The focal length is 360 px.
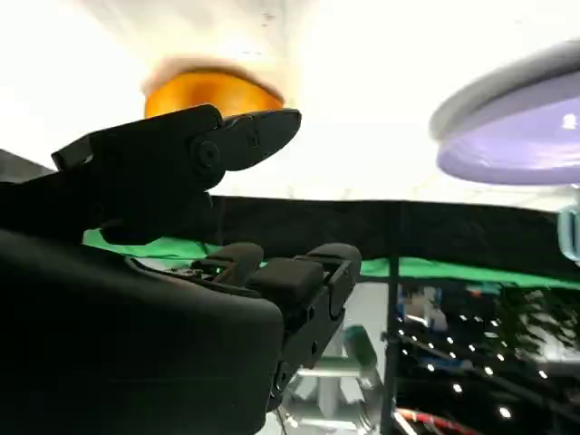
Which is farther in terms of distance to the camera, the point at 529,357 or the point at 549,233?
the point at 529,357

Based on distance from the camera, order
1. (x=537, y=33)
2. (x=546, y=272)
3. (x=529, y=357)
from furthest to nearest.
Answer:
(x=529, y=357) → (x=546, y=272) → (x=537, y=33)

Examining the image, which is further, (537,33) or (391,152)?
(391,152)

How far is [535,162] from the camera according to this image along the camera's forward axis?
1.063 feet

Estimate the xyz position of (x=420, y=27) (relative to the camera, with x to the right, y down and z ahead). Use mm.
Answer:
(66, -98, 178)

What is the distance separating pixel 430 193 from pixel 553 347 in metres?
4.417

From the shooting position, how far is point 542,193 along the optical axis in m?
0.474

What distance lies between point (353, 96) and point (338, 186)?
258mm

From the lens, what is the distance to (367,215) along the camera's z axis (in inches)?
34.80

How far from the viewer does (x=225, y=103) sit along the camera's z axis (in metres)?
0.232

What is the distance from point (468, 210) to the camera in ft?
2.876

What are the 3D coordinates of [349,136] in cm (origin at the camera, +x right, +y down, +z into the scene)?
(5.4, -7.8, 32.8)

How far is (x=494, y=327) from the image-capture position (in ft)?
12.838

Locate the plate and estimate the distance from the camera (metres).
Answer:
(517, 136), 0.285 metres

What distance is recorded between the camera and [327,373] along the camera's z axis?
1361 mm

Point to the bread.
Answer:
(211, 91)

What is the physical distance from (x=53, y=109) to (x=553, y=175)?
0.460 m

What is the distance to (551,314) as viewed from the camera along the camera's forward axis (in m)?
3.734

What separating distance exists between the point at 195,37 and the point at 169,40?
16 millimetres
